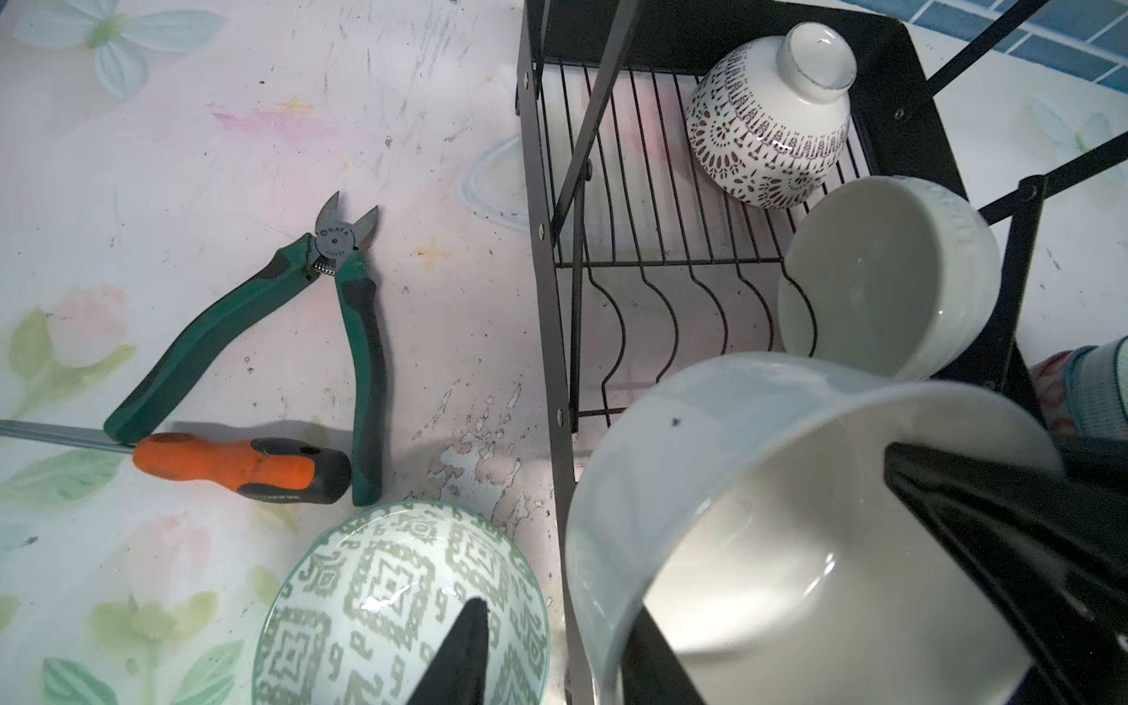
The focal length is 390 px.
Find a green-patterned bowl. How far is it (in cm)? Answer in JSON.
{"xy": [370, 600], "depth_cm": 20.4}
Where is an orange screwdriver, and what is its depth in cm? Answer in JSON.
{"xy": [268, 468], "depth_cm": 19.4}
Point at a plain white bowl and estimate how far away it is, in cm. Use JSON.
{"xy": [895, 262], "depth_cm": 20.4}
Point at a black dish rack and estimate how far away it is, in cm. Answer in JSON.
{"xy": [636, 228], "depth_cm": 29.2}
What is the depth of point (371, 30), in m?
0.294
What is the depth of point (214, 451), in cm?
20.0
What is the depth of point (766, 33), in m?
0.284
